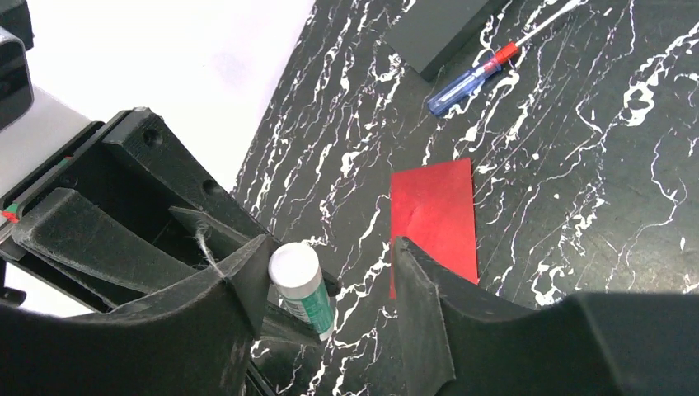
Give me the depth of the spot at (505, 16).
43.9 centimetres.
So how far away from us is the spot at (238, 21) in this picture?
65.2 centimetres.
Is the spot at (10, 241) less than 5.5 centimetres from the camera?
No.
The spot at (481, 169) or the spot at (604, 239), farther from camera?
The spot at (481, 169).
At what distance from the camera does the spot at (423, 21) appear?
48.4 centimetres.
Please compute the straight-line distance between the spot at (481, 169) and the spot at (505, 16).
19.8 centimetres.
What's the z-distance of the spot at (143, 157) from the camera?
14.4 centimetres.
How far is the spot at (423, 21) located from the spot at (10, 241)?
49.5 centimetres.
